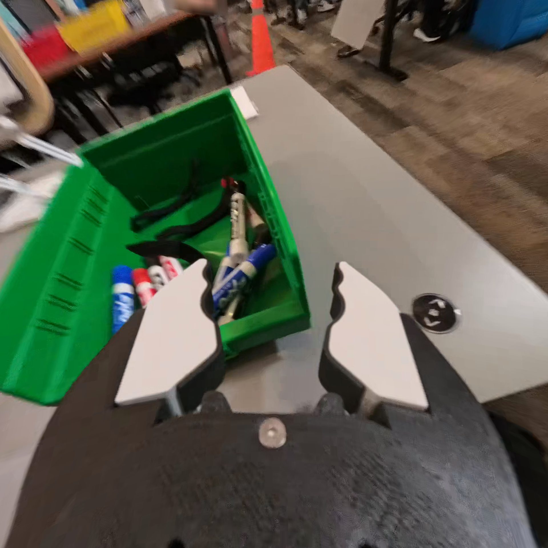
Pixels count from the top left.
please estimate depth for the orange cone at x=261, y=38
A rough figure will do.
225 centimeters
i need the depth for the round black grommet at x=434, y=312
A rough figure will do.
19 centimeters
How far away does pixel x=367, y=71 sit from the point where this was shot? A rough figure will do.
198 centimeters
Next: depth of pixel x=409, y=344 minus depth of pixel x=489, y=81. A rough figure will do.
-141 centimeters
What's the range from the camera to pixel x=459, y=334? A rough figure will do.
17 centimeters
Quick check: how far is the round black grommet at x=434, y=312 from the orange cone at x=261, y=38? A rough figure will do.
313 centimeters
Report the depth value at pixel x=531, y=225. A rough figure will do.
92 centimeters
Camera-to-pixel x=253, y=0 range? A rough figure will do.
213 centimeters
